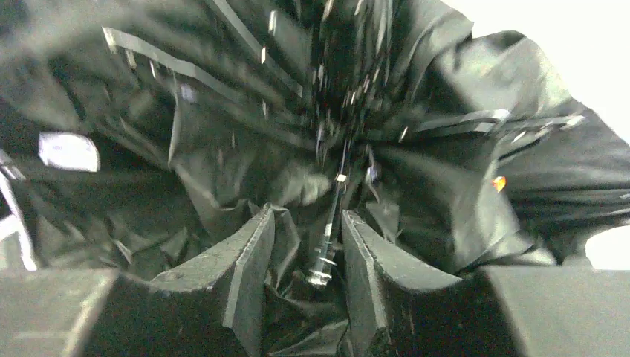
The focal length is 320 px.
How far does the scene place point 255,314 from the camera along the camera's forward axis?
0.105 metres

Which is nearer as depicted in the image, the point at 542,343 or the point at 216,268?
the point at 542,343

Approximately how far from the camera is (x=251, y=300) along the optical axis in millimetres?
96

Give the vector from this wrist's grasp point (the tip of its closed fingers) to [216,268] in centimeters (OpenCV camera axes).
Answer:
(-2.1, 0.5, -6.8)

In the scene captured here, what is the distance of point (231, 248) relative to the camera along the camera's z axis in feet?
0.318

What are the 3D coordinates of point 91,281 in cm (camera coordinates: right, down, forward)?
(-2.3, 1.1, 3.3)

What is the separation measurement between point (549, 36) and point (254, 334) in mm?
598

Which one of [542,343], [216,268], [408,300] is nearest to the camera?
[542,343]

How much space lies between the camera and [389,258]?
0.089 m

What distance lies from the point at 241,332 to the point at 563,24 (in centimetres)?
59.7

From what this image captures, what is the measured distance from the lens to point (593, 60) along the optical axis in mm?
449

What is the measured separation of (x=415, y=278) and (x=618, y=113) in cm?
57.0

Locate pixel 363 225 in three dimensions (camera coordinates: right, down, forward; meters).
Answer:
(0.019, 0.018, 0.121)

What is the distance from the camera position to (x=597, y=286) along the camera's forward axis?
0.033m

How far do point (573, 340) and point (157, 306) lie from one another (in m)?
0.048

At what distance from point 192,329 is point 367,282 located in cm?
4.5

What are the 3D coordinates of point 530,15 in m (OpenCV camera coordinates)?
(0.337, -0.251, 0.492)

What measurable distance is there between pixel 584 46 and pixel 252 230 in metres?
0.565

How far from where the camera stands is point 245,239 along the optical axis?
0.346 ft

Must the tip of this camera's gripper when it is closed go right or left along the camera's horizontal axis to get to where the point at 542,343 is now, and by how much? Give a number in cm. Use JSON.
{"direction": "right", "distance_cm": 2.4}

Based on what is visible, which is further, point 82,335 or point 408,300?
point 408,300

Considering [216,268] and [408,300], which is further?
[216,268]

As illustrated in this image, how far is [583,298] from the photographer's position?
3.2cm

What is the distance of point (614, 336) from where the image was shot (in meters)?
0.030

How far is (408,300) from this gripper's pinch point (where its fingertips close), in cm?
10.0

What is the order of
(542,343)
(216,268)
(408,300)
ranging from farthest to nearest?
(216,268), (408,300), (542,343)
